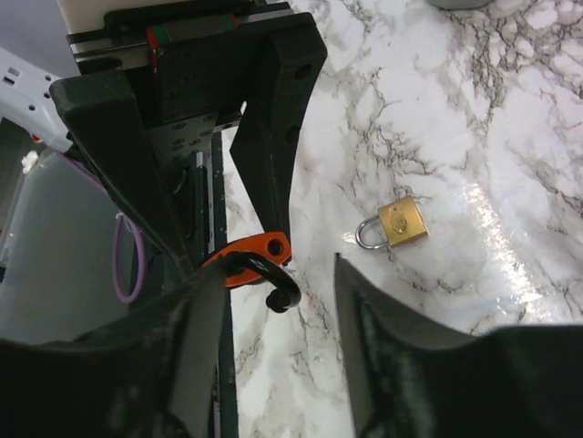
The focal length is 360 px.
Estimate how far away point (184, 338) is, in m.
0.089
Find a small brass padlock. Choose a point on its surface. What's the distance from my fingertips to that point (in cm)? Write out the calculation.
Where the fingertips would meet: at (279, 268), depth ≈ 14.9 cm
Small brass padlock: at (402, 221), depth ≈ 29.3 cm
Ahead = object depth - fingertip depth = 29.3 - 14.9 = 14.4 cm
Right of the fingertips ≈ 9.5 cm
Down from the fingertips ≈ -1.9 cm
Straight-line distance = √(ahead² + right² + down²) = √(14.4² + 9.5² + (-1.9)²) = 17.4 cm
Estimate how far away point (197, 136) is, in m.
0.182
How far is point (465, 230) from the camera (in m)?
0.275
